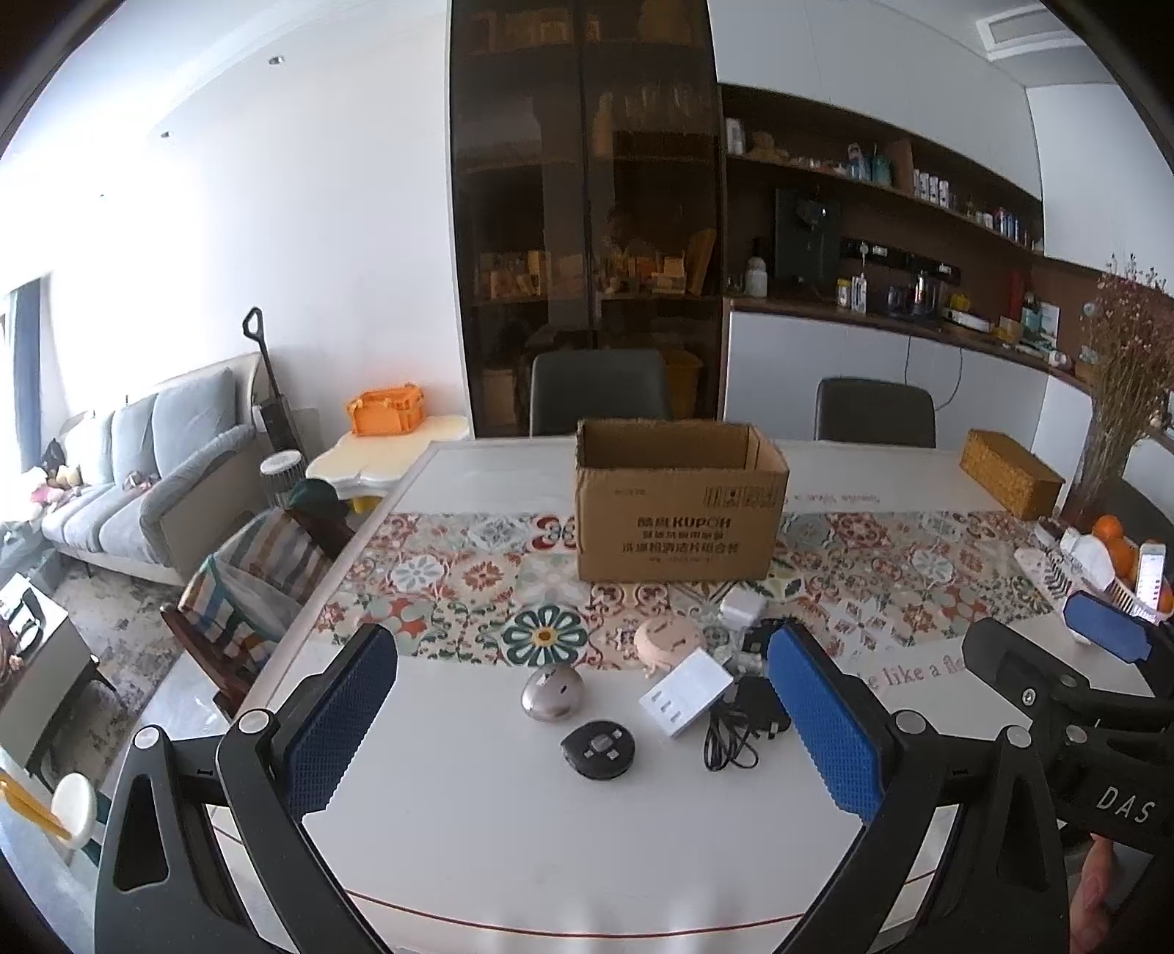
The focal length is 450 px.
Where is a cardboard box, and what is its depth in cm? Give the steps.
Position in the image: (670, 498)
Opposite edges: (575, 501), (784, 501)
Size in the image = 784 − 575 = 209 px
Real size ≈ 23.1 cm
Distance from the camera = focal length × real size / size in the image = 450 × 23.1 / 209 = 49.7 cm
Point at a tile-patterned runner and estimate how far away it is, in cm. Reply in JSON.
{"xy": [462, 588], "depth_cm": 53.4}
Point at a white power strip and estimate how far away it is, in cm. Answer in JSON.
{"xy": [698, 680], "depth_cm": 36.1}
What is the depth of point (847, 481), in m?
0.737
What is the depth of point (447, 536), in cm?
63.6
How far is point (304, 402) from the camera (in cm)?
185.8
